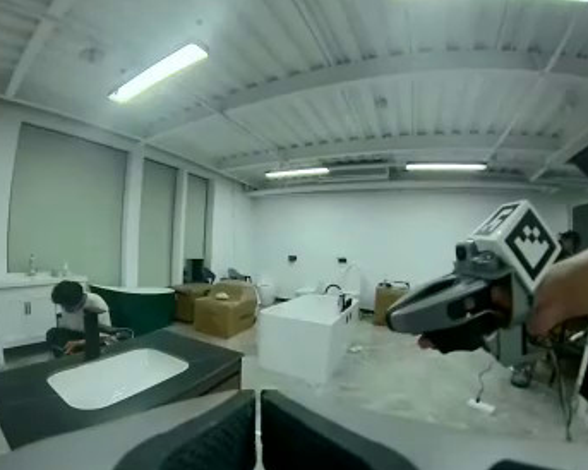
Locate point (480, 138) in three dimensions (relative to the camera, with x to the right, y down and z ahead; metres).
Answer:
(2.605, -1.368, 3.199)

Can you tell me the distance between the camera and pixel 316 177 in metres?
5.317

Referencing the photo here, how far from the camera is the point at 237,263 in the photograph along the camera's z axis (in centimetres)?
563.0

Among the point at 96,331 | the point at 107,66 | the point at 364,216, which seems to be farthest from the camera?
the point at 364,216

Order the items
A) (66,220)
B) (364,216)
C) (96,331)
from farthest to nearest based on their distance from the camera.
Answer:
(364,216) > (66,220) > (96,331)

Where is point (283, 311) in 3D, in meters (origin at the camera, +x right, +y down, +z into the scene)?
(-0.095, 0.772, 2.538)

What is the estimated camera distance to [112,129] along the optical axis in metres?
2.846

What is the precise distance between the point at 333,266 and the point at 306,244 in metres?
0.766

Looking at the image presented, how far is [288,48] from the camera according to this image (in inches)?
81.47

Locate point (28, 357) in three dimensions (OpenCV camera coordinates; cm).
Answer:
(-261.6, 118.5, 159.3)

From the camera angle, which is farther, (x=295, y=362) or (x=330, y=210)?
(x=330, y=210)

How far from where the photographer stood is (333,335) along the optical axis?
226.4 cm

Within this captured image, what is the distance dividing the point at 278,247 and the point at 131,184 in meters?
3.414

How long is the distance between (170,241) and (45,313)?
2.458 meters

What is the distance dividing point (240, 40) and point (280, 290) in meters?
4.856

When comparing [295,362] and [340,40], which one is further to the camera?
[295,362]

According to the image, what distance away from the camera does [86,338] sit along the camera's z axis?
0.711m

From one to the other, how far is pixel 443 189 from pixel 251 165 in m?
3.615

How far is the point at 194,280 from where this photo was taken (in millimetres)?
4706

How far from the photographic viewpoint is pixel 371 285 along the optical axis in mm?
5081

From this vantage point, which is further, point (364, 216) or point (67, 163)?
point (364, 216)

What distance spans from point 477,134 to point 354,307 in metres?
2.941

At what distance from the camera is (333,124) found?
11.481 feet
